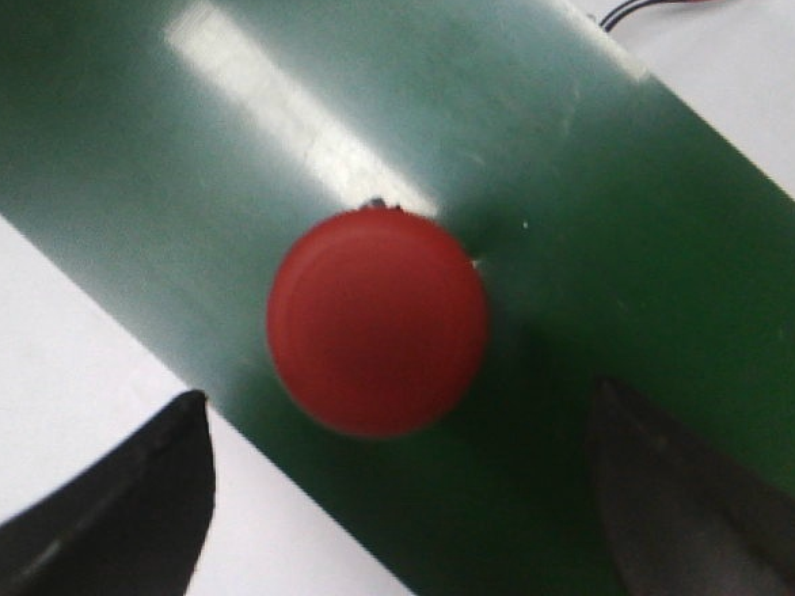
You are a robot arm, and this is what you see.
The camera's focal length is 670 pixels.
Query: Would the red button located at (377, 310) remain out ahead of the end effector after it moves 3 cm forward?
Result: no
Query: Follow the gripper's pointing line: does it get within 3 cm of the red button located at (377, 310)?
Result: yes
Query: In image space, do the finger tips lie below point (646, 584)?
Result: no
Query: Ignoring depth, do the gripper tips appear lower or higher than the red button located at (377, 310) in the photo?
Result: lower
